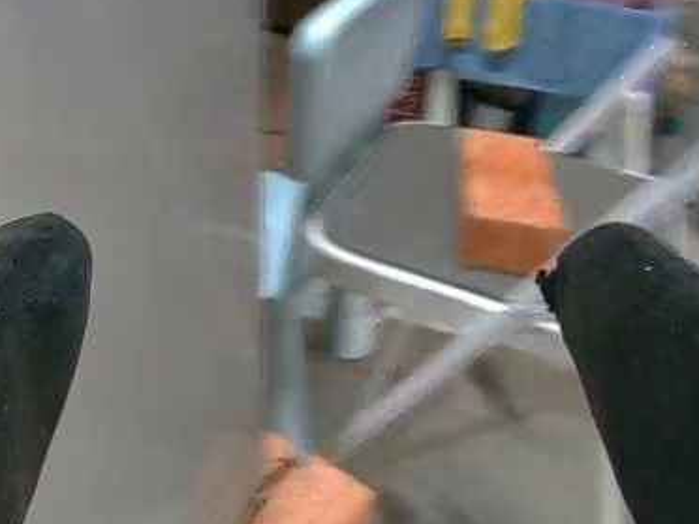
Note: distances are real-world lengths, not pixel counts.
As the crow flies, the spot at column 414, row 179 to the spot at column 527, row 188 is 14.5 cm.
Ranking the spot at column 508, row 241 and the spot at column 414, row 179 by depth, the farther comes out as the spot at column 414, row 179.
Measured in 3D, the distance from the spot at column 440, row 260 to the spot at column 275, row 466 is 28.4 cm.
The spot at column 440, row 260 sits 82.2 cm from the camera.
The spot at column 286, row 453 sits 85.8 cm from the camera.
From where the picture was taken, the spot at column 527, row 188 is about 84.4 cm away.
